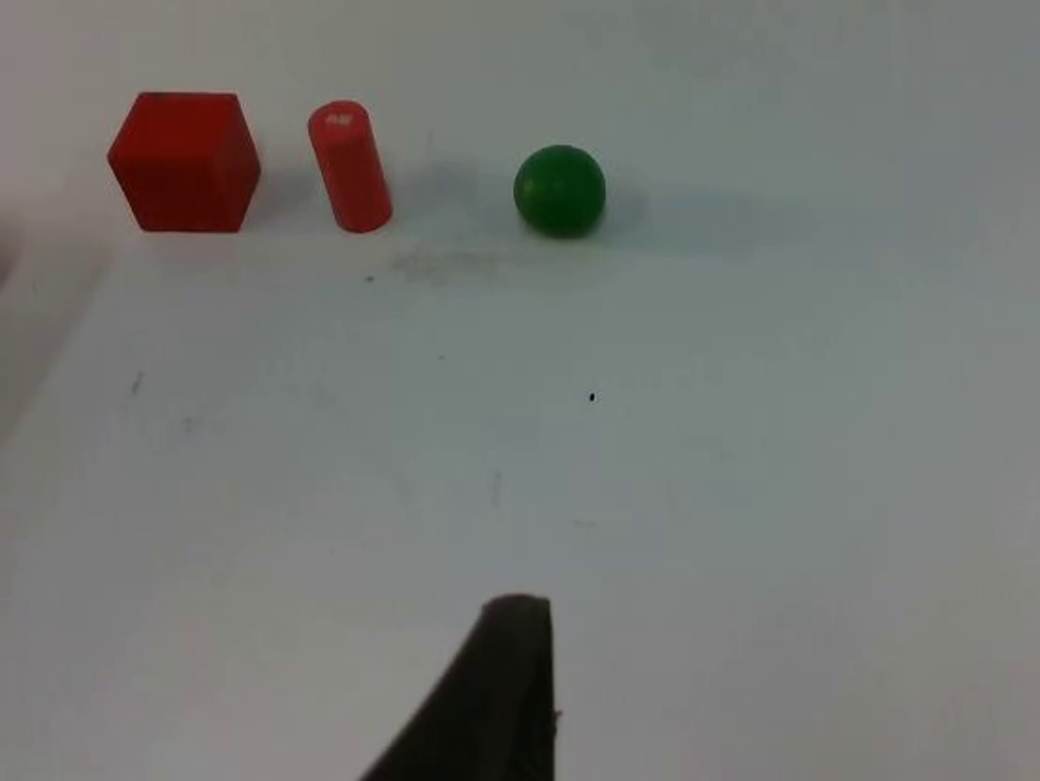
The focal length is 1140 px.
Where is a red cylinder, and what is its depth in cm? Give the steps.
Position in the image: (341, 127)
Edge pixels: (333, 102), (367, 231)
Size in pixels = √((367 - 333)² + (231 - 102)²) = 133 px
Real size ≈ 6.6 cm
Distance = focal length × real size / size in pixels = 1140 × 6.6 / 133 = 56.6 cm
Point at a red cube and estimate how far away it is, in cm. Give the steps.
Position in the image: (181, 155)
Edge pixels: (110, 161), (258, 161)
Size in pixels = 258 - 110 = 148 px
Real size ≈ 7.2 cm
Distance = focal length × real size / size in pixels = 1140 × 7.2 / 148 = 55.5 cm
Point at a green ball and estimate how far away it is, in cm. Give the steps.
Position in the image: (557, 183)
Edge pixels: (559, 145), (559, 236)
Size in pixels = 236 - 145 = 91 px
Real size ≈ 4.3 cm
Distance = focal length × real size / size in pixels = 1140 × 4.3 / 91 = 53.9 cm
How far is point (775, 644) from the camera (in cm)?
41.9
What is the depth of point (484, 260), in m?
0.556
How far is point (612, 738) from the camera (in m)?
0.399
